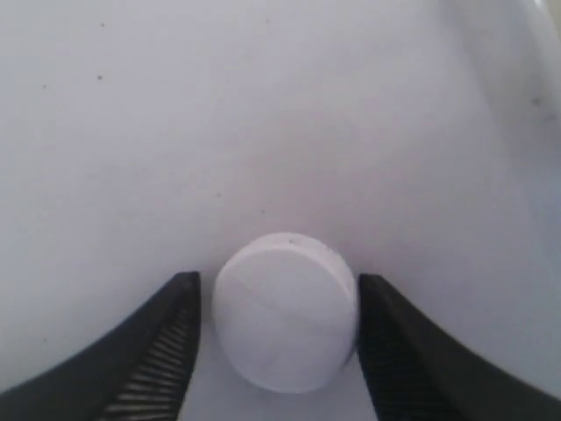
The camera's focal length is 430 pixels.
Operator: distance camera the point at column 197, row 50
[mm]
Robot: The point at column 197, row 50 sits about 122 millimetres away.
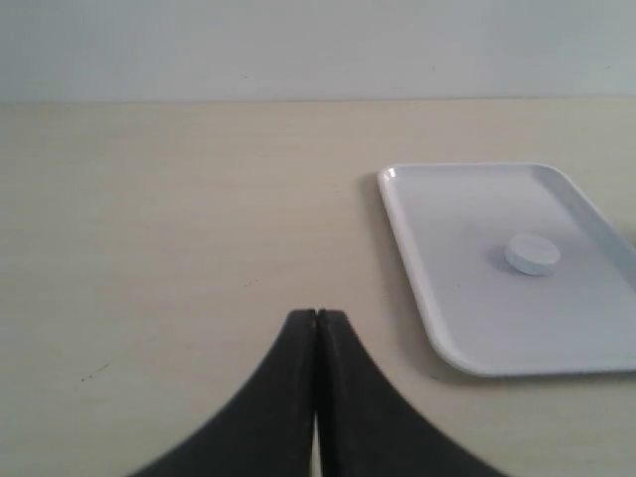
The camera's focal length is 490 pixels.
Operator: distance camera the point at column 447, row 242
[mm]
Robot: The point at column 447, row 242 sits about 418 millimetres away.
